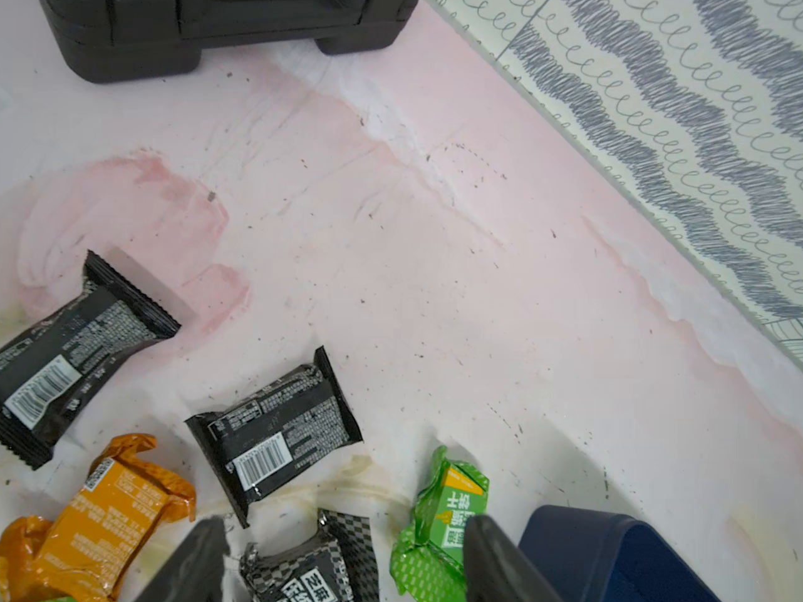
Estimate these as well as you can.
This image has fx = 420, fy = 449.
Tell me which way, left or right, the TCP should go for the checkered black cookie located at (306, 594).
left
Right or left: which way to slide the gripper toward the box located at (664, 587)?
right
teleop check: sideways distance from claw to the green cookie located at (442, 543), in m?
Looks like 0.052 m to the right.
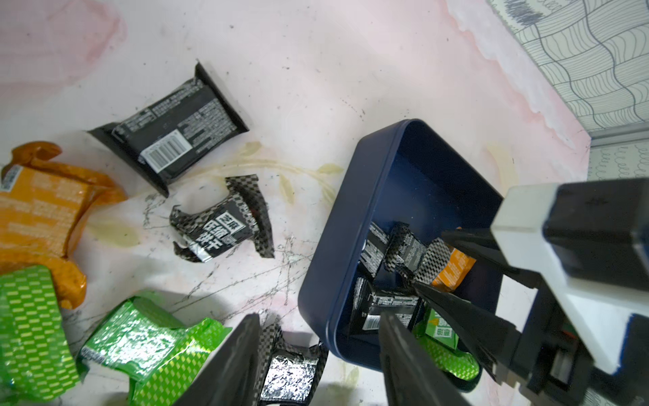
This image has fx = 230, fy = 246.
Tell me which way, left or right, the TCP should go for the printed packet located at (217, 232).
left
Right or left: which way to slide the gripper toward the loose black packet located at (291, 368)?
left
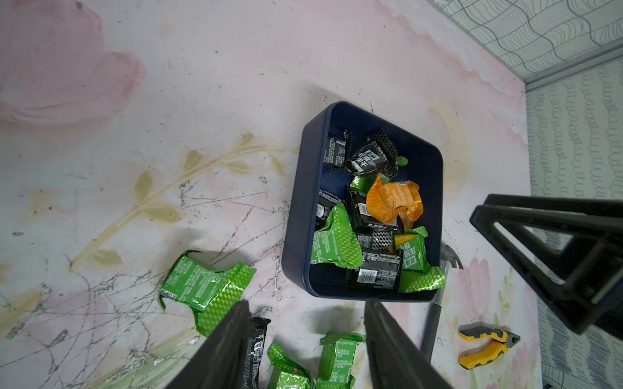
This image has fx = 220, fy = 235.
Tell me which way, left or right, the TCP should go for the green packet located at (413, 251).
right
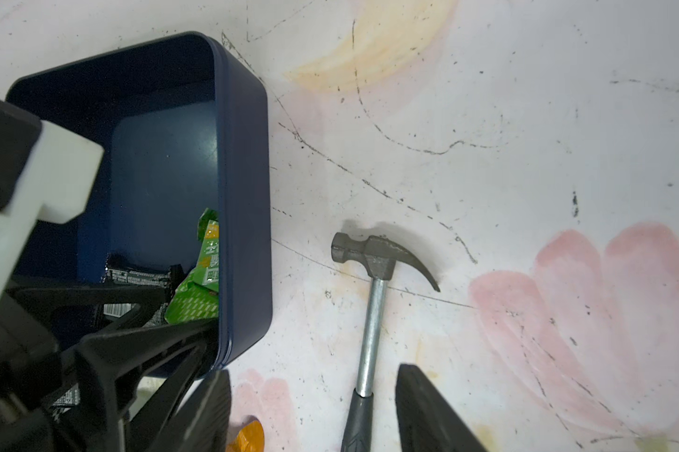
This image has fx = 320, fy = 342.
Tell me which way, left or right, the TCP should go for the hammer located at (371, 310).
right
